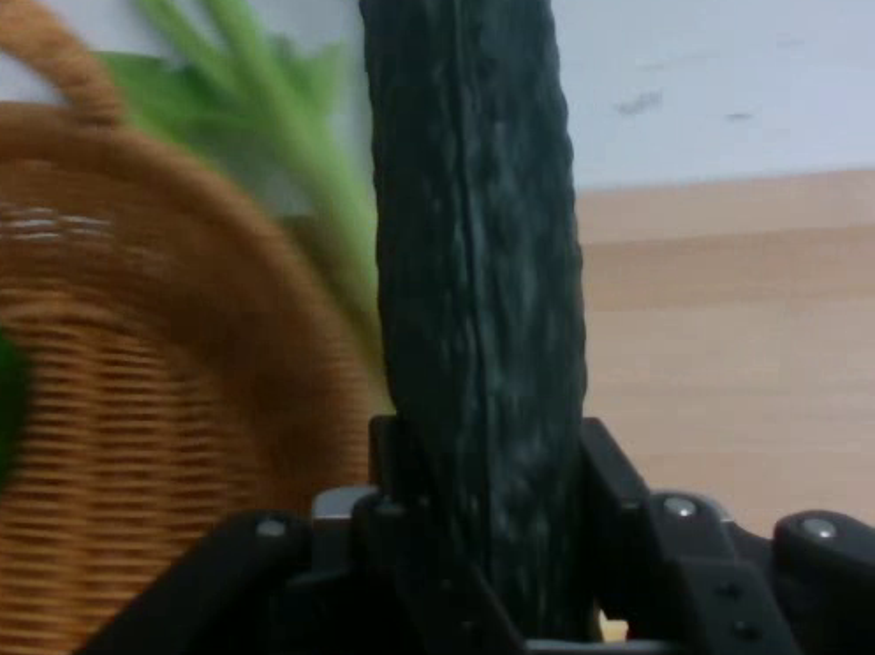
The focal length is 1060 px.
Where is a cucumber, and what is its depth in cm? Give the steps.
Location: (474, 155)
Endpoints: (378, 255), (576, 243)
Span in the image = √((576 - 378)² + (255 - 243)²) = 198 px
Real span ≈ 2.9 cm
Depth = focal length × real span / span in the image = 1060 × 2.9 / 198 = 15.5 cm
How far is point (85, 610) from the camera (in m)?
0.35
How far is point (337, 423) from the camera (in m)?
0.31
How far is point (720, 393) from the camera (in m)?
0.33
